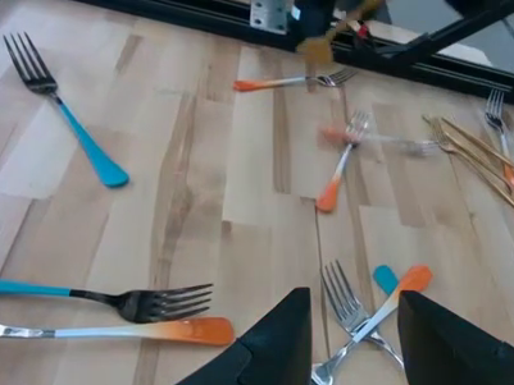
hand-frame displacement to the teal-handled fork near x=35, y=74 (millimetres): 286 to the left / 65 up / 329 forward
